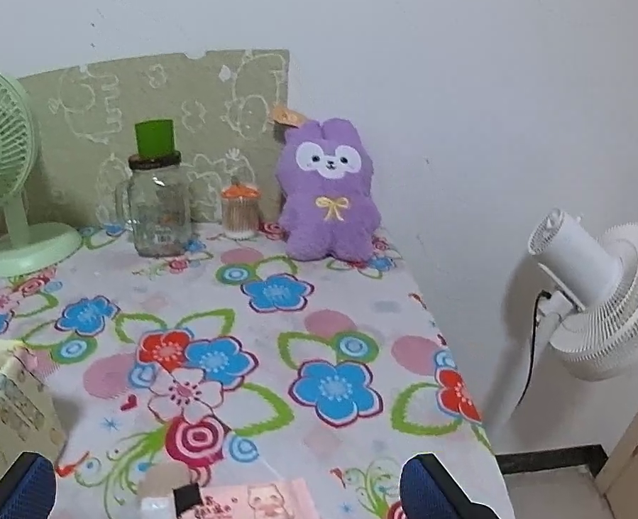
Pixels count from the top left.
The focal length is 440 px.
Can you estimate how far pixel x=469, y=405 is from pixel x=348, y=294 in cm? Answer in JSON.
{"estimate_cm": 20.3}
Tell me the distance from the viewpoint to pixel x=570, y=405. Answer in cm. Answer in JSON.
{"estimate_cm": 100.2}
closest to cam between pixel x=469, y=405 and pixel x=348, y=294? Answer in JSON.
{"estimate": "pixel x=469, y=405"}
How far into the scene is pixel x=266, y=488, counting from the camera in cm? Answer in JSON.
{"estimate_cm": 25.2}
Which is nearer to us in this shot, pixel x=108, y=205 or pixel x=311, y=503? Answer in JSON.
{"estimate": "pixel x=311, y=503"}
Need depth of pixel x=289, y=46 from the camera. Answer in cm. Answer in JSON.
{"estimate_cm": 60.9}
